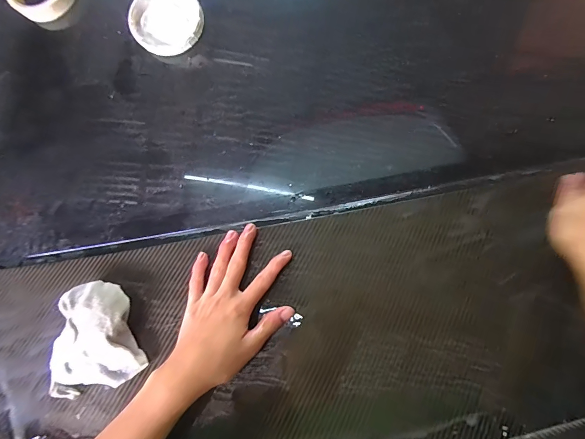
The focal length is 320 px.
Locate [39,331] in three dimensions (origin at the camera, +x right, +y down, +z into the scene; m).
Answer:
(-0.303, 0.134, 0.432)

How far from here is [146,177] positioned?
0.455 meters

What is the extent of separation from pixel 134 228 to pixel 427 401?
418mm

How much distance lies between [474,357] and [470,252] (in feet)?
0.388

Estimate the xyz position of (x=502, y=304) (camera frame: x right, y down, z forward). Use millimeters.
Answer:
(248, 100, 363)

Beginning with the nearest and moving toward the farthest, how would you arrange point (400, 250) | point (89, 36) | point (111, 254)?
1. point (400, 250)
2. point (111, 254)
3. point (89, 36)

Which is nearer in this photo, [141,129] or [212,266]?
[212,266]

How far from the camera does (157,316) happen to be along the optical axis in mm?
423

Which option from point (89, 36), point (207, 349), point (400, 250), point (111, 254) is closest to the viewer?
point (207, 349)

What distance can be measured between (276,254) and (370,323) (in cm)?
14.0

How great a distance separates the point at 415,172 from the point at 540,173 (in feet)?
0.548

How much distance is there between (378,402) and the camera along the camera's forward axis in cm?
35.9

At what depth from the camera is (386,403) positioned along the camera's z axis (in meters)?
0.359

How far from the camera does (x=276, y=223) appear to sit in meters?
0.431

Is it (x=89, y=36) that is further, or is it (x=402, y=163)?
(x=89, y=36)

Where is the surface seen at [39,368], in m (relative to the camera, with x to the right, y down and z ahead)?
(-0.292, 0.172, 0.418)

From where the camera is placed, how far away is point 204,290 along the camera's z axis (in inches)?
15.87

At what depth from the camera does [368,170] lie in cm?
42.2

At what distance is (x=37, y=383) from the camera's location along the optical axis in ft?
1.354

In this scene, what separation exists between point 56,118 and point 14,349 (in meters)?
0.292

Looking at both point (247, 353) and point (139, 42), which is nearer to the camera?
point (247, 353)

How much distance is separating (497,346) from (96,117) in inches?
23.00

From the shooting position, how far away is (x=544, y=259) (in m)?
0.358
